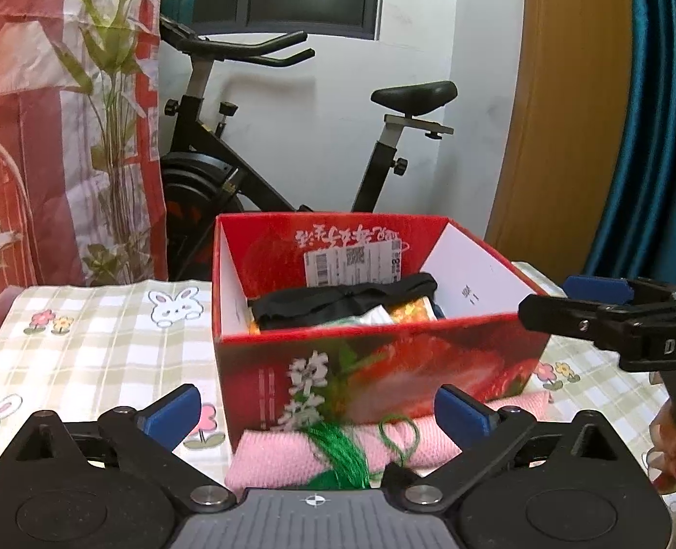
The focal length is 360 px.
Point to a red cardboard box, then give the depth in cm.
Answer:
[484, 270], 40.5 cm

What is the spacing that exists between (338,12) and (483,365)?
1.395 metres

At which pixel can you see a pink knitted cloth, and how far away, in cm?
(274, 454), 23.8 cm

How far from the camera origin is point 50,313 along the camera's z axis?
0.388m

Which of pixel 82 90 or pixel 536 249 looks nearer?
pixel 82 90

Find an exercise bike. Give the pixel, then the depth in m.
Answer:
(238,168), 1.037 m

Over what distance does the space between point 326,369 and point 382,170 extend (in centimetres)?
88.8

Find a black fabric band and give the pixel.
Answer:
(342, 299)

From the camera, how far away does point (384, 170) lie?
3.417 ft

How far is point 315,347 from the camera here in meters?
0.234

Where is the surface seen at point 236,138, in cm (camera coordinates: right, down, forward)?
(-36.8, -50.8, 124.5)

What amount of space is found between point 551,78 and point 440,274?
566 millimetres

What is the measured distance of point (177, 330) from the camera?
40.7 centimetres

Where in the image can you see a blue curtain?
[664, 119]

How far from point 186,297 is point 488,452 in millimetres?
474

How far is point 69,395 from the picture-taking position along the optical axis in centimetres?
28.5

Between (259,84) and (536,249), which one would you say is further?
(259,84)

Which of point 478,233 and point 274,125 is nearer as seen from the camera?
point 478,233

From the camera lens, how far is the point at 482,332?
0.896 ft

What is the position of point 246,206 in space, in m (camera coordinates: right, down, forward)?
(-0.286, -0.218, 1.120)

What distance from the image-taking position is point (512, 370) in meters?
0.317

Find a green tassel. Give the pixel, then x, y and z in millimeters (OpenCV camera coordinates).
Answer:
[342, 454], at (5, 128, 238)

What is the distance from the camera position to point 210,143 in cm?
98.6
